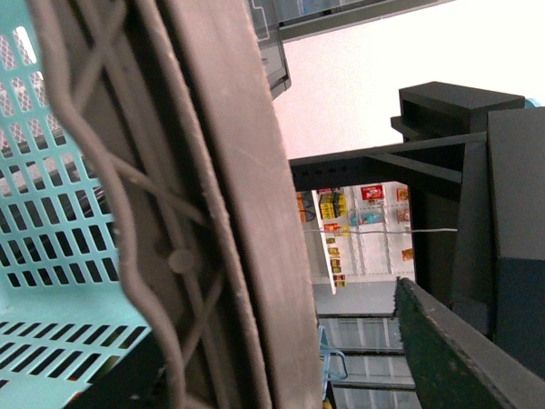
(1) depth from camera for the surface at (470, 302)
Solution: 27.1 centimeters, roughly.
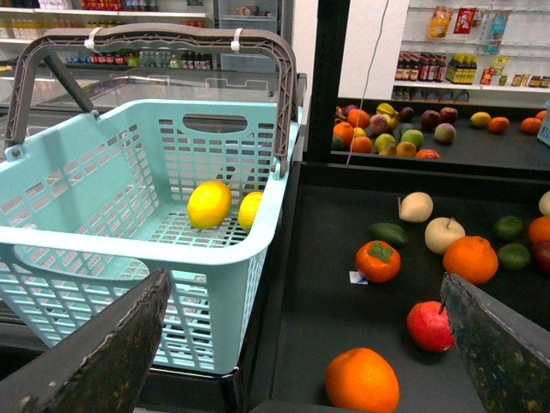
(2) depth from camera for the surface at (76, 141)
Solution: 41.5 centimeters, roughly.
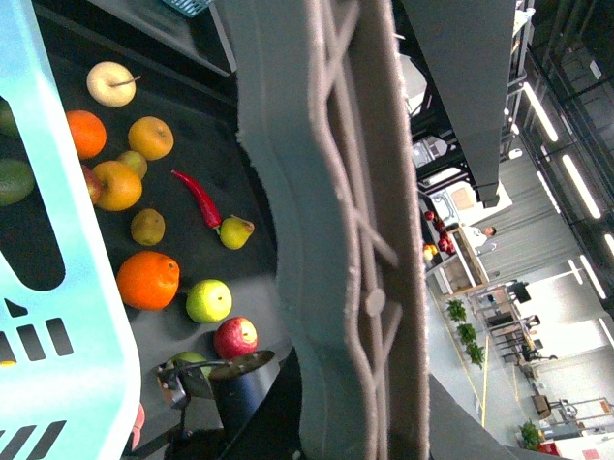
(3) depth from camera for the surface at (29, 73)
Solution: 18.3 centimeters, roughly.
